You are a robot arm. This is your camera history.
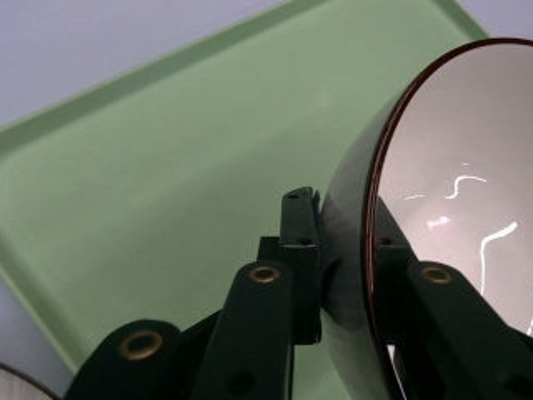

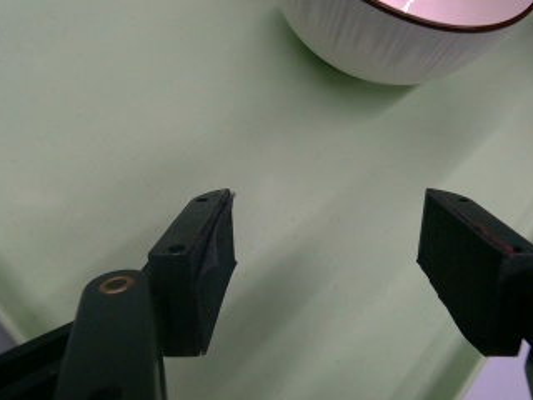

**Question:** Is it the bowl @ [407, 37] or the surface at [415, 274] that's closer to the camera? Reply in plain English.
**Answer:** It's the bowl @ [407, 37].

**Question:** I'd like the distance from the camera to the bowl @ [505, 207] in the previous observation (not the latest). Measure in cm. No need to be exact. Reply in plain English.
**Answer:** Its depth is about 16 cm.

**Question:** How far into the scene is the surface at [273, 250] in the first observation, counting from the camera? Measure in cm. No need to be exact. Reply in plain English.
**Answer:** Roughly 9 cm.

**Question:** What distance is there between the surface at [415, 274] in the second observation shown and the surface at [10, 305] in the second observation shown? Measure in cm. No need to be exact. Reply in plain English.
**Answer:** It comes to 16 cm.

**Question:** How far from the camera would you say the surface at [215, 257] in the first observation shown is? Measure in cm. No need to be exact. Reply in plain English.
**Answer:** 20 cm.

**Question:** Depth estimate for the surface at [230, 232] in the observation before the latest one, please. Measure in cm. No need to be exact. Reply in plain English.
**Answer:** I'd estimate 21 cm.

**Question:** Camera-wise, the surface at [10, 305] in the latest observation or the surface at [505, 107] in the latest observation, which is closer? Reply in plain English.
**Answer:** The surface at [10, 305] in the latest observation is nearer.

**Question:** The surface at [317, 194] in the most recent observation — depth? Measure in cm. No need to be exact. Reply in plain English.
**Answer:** Depth: 16 cm.

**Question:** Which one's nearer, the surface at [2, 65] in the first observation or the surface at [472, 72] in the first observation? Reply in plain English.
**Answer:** The surface at [472, 72] in the first observation, it seems.

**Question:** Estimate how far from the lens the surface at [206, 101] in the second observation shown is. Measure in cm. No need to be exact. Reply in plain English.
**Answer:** Its depth is about 17 cm.

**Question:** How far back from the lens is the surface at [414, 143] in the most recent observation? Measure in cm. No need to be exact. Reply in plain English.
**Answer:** Around 18 cm.

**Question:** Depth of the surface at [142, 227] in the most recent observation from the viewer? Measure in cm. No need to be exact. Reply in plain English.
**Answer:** The camera is 15 cm from the surface at [142, 227] in the most recent observation.

